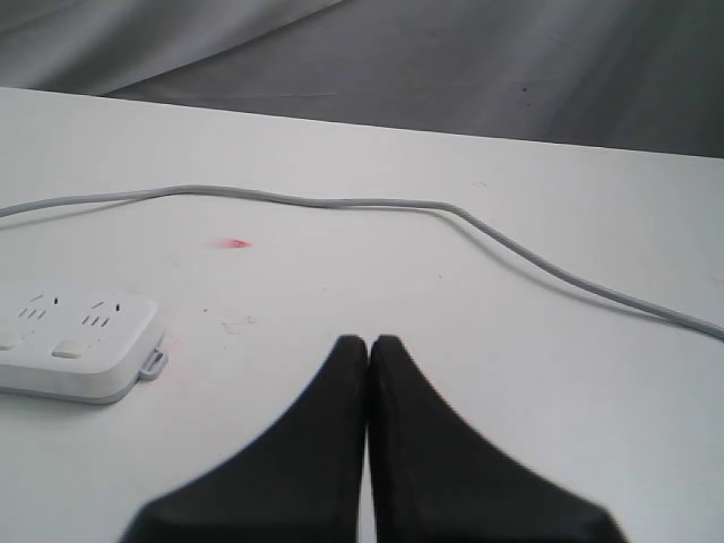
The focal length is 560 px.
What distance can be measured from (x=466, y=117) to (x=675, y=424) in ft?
3.250

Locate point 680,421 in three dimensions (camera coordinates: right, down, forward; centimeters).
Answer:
(19.2, 10.3, 33.7)

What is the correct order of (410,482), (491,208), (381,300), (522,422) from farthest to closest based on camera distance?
(491,208)
(381,300)
(522,422)
(410,482)

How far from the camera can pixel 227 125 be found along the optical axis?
69.8 cm

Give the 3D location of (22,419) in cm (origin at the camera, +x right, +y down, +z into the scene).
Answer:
(-19.5, 9.8, 32.4)

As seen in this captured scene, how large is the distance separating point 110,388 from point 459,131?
3.475ft

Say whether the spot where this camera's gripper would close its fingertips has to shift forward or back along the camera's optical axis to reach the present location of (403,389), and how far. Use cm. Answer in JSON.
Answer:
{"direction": "back", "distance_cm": 2.8}

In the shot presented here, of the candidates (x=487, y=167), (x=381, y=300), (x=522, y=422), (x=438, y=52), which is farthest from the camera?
(x=438, y=52)

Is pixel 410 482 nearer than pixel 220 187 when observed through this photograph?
Yes

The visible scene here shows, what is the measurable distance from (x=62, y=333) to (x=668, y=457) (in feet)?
1.177

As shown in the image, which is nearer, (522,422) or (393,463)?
(393,463)

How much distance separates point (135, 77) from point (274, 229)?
99.8cm

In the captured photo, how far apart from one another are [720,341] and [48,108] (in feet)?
2.575

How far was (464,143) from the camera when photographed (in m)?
0.669

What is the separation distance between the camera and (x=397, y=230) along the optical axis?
504 millimetres

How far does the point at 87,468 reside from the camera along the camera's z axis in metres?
0.298

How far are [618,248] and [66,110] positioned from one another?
0.676 metres

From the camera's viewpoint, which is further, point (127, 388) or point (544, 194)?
point (544, 194)

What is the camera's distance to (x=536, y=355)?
37.9cm

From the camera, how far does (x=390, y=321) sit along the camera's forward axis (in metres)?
0.402

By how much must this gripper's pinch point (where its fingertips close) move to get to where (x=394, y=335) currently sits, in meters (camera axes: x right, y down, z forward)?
(0.022, 0.026, 0.270)

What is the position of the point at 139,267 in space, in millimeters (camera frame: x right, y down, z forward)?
(-177, 14, 449)

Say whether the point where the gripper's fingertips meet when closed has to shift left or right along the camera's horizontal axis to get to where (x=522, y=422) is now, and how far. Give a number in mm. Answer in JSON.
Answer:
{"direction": "right", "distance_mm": 94}

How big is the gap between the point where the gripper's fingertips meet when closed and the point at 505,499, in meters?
0.064

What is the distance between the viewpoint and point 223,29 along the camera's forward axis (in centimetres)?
121.0

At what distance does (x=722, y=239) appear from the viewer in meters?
0.508

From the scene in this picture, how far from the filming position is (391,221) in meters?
0.516
